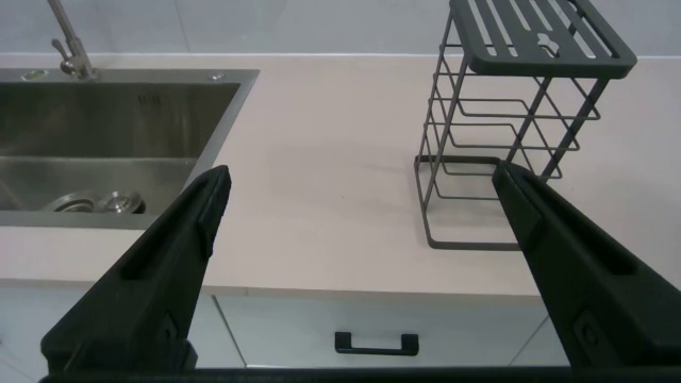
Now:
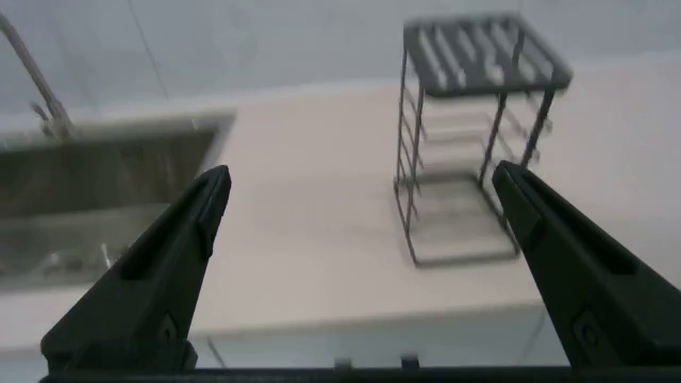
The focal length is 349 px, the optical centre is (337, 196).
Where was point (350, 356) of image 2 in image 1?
[351, 330]
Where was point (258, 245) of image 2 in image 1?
[270, 206]
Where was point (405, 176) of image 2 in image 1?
[431, 153]
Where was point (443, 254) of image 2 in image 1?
[458, 238]
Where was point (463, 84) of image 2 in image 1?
[512, 58]
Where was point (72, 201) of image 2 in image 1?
[87, 143]
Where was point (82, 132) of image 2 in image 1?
[100, 73]
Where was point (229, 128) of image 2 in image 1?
[251, 84]
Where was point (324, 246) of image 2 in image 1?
[337, 215]
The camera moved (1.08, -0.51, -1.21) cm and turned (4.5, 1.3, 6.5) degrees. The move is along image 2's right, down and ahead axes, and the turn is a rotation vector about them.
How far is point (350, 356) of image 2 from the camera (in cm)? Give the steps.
In image 1: (351, 330)
Lens distortion: small
With the camera's turn undone = (351, 330) rotated by (-4.5, -1.3, -6.5) degrees = (361, 360)
Parallax in x = 361 - 350 = 11 px
Pixels from centre = 361 - 337 = 24 px
Depth = (focal length * move right - pixels from centre * move ahead) / parallax = (349 * 1.08 - 24 * (-1.21)) / 11 = (376.92 - (-29.04)) / 11 = 405.96 / 11 = 36.9 cm
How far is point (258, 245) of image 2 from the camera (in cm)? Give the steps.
In image 1: (270, 206)
Lens distortion: small
With the camera's turn undone = (270, 206) rotated by (-4.5, -1.3, -6.5) degrees = (264, 242)
Parallax in x = 264 - 258 = 6 px, too small to triangulate
Depth by eye ~ 41.7 cm
